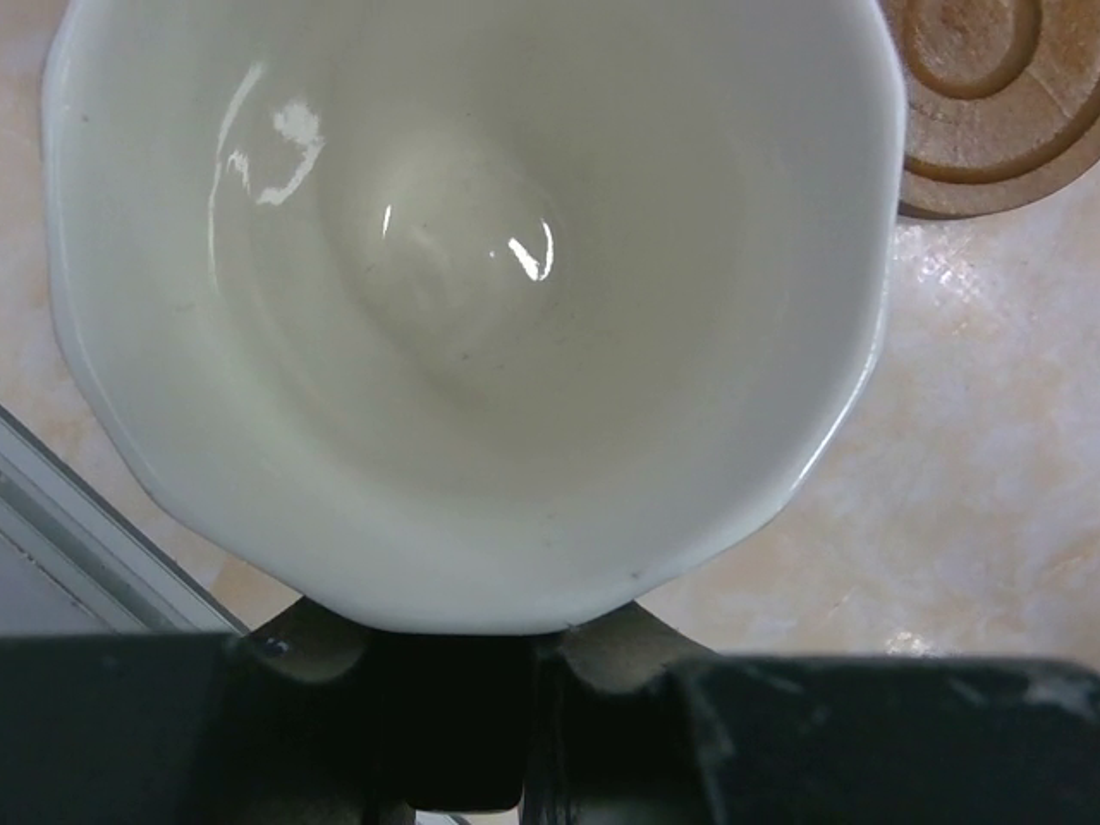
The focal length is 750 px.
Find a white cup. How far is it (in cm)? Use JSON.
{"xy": [470, 239], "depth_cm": 11.8}
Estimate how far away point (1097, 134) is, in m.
0.217
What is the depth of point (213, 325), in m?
0.090
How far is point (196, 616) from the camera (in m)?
0.247
